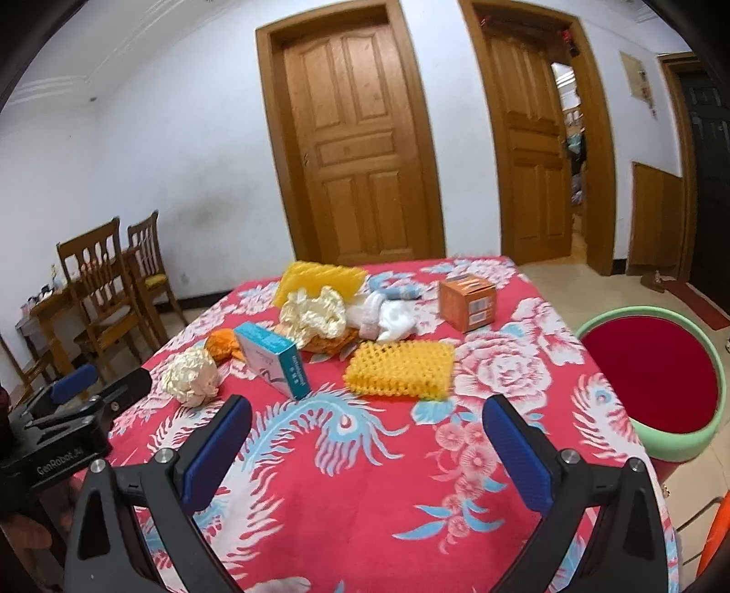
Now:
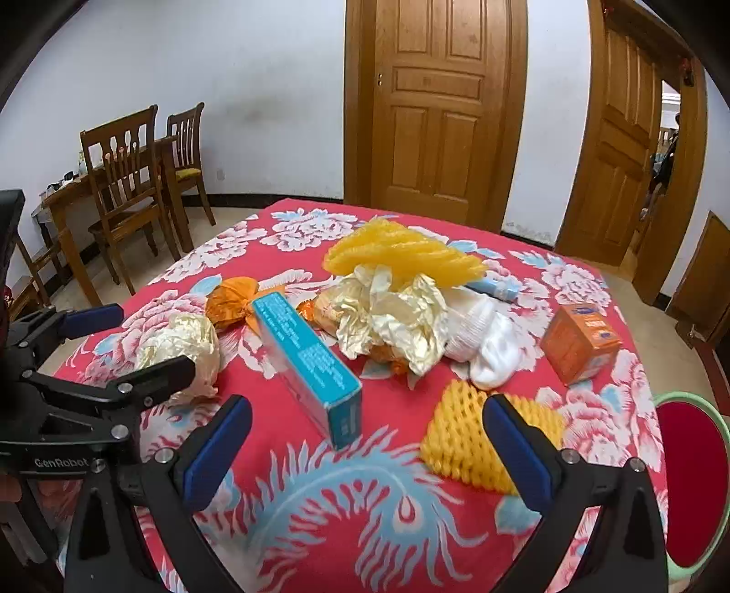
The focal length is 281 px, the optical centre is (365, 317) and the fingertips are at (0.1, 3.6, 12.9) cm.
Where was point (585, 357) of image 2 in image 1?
[463, 306]
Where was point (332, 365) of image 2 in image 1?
[279, 339]
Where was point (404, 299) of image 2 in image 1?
[316, 301]
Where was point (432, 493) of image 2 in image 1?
[361, 409]
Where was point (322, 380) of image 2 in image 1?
[274, 346]
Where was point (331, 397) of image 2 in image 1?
[278, 350]
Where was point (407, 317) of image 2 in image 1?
[319, 310]
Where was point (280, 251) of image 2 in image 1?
[248, 315]
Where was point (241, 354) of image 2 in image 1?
[232, 372]
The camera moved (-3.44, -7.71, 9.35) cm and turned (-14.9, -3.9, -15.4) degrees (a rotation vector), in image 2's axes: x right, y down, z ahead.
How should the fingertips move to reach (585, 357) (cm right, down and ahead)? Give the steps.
Match in image 1: (463, 306)
Lens distortion: too large to triangulate
Depth by eye: about 14.9 cm
Right of the camera: about 15.3 cm
Down from the camera: about 2.8 cm
From the fingertips = (right, down, depth) - fingertips = (15.3, 2.8, 14.9) - (0.1, 3.6, 12.9) = (15.2, -0.8, 2.0) cm
Between the fingers? no
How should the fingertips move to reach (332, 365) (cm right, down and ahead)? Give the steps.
Match in image 1: (279, 339)
Lens distortion: small
With the camera's turn undone = (279, 339) rotated by (14.9, 3.9, 15.4) degrees = (305, 245)
Parallax in y = 245 - 365 = -120 px
Pixels from centre = 245 - 317 = -72 px
Depth = (focal length * move down - pixels from centre * move ahead) / parallax = (281 * (-7.71) - (-72) * 9.35) / (-120) = (-2166.51 - (-673.2)) / (-120) = -1493.31 / (-120) = 12.4 cm
Right of the camera = (x - centre x) * depth / focal length = (332 - 365) * 12.4 / 281 = -1.5 cm
Down from the camera = (y - centre y) * depth / focal length = (365 - 317) * 12.4 / 281 = 2.1 cm
From the fingertips = (right, down, depth) - fingertips = (-1.5, 2.1, 12.4) - (0.1, 3.6, 12.9) = (-1.6, -1.5, -0.5) cm
Between the fingers? maybe
